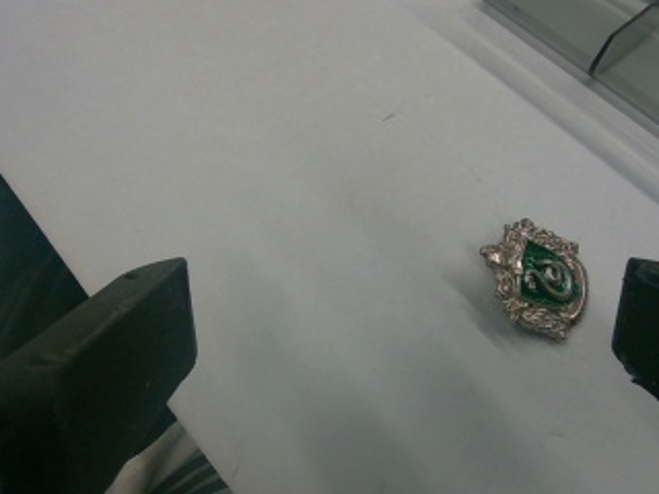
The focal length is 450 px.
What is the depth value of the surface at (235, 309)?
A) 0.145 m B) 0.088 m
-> A
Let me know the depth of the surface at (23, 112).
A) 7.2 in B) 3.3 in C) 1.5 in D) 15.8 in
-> A
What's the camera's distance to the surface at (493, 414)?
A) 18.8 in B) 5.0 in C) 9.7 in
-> B
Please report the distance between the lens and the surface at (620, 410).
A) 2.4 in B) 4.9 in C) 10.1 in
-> B
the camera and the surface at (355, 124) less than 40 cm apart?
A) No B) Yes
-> B
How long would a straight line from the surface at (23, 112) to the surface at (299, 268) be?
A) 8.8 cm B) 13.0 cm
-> B
